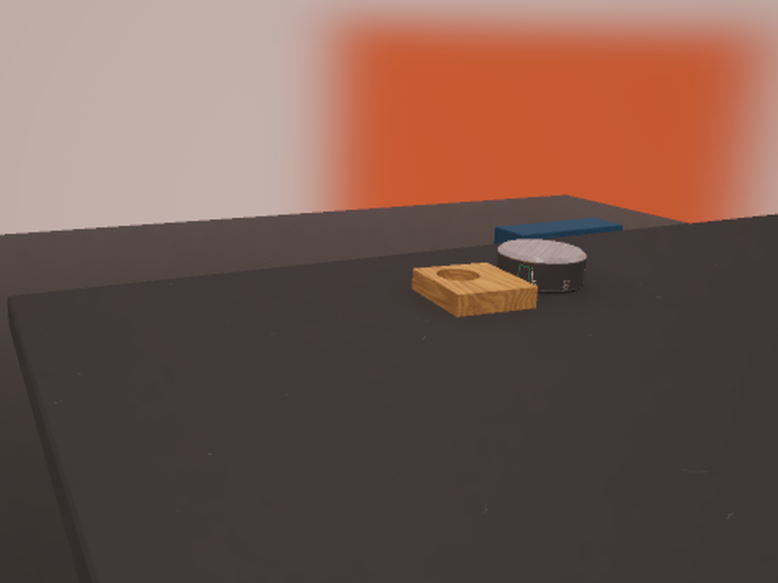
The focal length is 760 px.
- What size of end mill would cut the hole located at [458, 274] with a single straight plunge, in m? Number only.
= 0.040
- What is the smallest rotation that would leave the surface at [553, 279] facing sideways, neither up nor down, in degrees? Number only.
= 0
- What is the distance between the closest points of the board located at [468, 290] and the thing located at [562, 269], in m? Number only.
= 0.008
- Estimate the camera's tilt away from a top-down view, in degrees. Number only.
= 73
